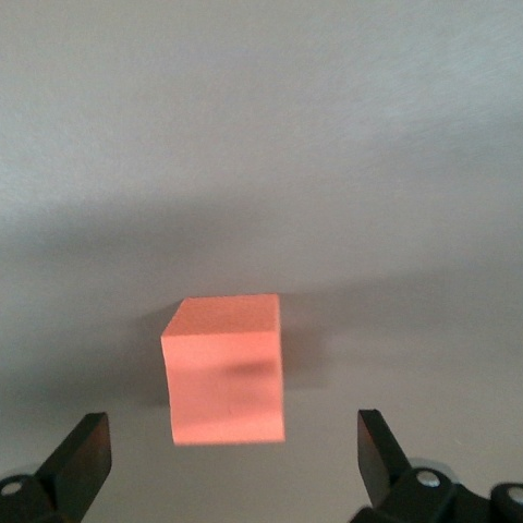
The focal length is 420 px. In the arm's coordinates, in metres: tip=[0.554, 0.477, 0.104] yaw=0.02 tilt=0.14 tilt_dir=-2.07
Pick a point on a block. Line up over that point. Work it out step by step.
Block: pixel (224, 369)
Spot straight below the gripper: (242, 375)
Error right in the image ≈ -0.008 m
Error up in the image ≈ 0.002 m
Image right, in the arm's axes = (cos(yaw), sin(yaw)) = (cos(0.02), sin(0.02)) = (1.000, 0.020)
Image up, in the arm's axes = (-sin(yaw), cos(yaw)) = (-0.020, 1.000)
Move = error right * image right + error up * image up = -0.008 * (1.000, 0.020) + 0.002 * (-0.020, 1.000) = (-0.008, 0.002) m
Goal = tip + move = (0.554, 0.477) + (-0.008, 0.002) = (0.546, 0.479) m
Distance to move = sqrt((-0.008)^2 + 0.002^2) = 0.008 m
Lined up before the move (within 0.02 m)? 0.008 < 0.02, so yes
